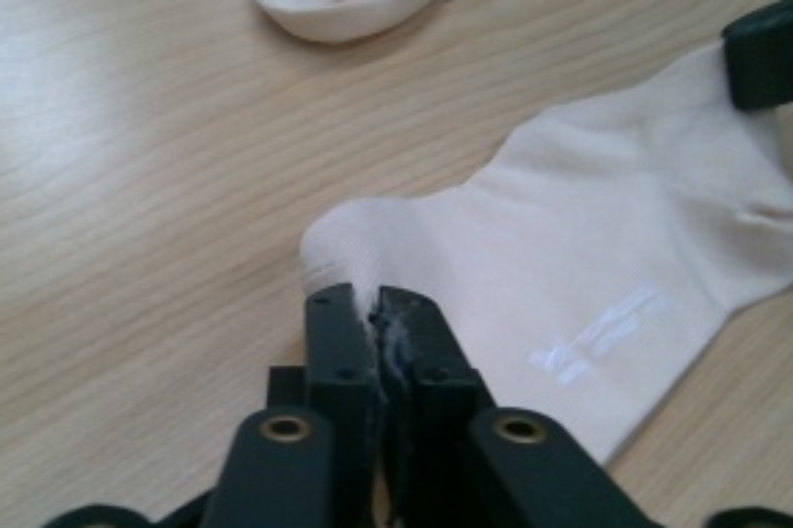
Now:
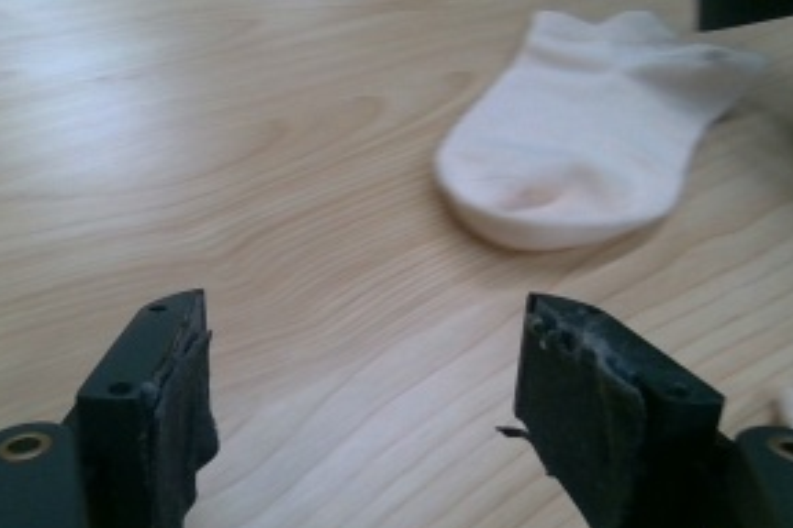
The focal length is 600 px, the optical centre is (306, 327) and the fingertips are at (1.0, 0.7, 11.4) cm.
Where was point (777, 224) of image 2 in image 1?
[554, 22]
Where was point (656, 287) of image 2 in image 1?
[429, 65]
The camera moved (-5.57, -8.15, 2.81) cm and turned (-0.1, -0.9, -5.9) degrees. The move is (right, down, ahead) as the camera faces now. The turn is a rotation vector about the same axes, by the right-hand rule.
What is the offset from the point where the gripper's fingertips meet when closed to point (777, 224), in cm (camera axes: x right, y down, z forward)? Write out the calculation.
Match in image 1: (554, 22)
Lens distortion: small
Corrected for the turn = (554, 22) rotated by (0.1, 0.9, 5.9) degrees = (596, 46)
Disparity in x = 596 − 777 = -181 px
Pixels from centre = 596 − 306 = 290 px
Depth = (focal length × move right − pixels from centre × move ahead) ÷ disparity = (600 × (-5.57) − 290 × 2.81) ÷ (-181) = (-3342 − 814.9) ÷ (-181) = -4156.9 ÷ (-181) = 23.0 cm
Right of the camera ≈ 18.3 cm
Down from the camera ≈ -4.0 cm
From the fingertips = (right, down, depth) − fingertips = (18.3, -4.0, 23.0) − (1.0, 0.7, 11.4) = (17.3, -4.7, 11.6) cm
Is that point where the fingertips would close? no
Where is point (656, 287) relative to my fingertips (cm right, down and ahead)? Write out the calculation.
Match in image 1: (429, 65)
Lens distortion: small
Corrected for the turn = (429, 65) rotated by (0.1, 0.9, 5.9) degrees = (465, 77)
Disparity in y = 77 − 287 = -210 px
Pixels from centre = 77 − 327 = -250 px
Depth = (focal length × move down − pixels from centre × move ahead) ÷ disparity = (600 × (-8.15) − (-250) × 2.81) ÷ (-210) = (-4890 − (-702.5)) ÷ (-210) = -4187.5 ÷ (-210) = 19.9 cm
Right of the camera = (x − centre x) × depth ÷ focal length = (656 − 306) × 19.9 ÷ 600 = 11.6 cm
Down from the camera = (y − centre y) × depth ÷ focal length = (287 − 327) × 19.9 ÷ 600 = -1.3 cm
From the fingertips = (right, down, depth) − fingertips = (11.6, -1.3, 19.9) − (1.0, 0.7, 11.4) = (10.6, -2.0, 8.5) cm
Is that point where the fingertips would close? no
